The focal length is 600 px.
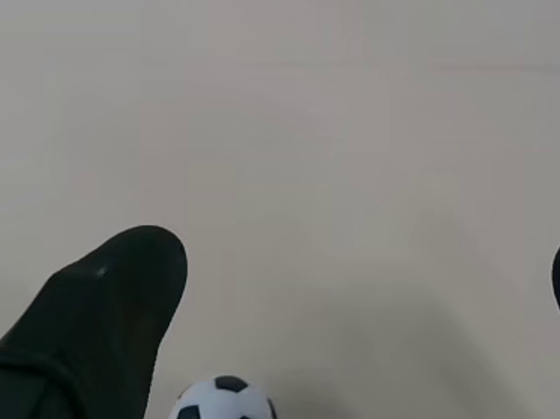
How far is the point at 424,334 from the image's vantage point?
13.5cm

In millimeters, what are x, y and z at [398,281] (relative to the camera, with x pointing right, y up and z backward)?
(30, -18, -146)

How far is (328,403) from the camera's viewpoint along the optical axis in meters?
0.125

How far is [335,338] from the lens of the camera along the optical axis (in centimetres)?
13.6

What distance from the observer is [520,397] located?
0.120 metres

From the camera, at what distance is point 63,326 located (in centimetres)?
6.9

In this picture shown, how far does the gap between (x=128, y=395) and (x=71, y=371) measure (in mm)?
15

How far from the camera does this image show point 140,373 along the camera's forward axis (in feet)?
0.275

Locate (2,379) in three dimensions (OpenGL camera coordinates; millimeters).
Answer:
(-29, -18, -63)

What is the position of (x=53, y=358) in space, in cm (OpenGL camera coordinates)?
(-2.4, -1.6, -6.4)

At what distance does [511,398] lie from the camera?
120mm

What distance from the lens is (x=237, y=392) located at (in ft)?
0.405

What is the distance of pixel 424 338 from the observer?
0.135m
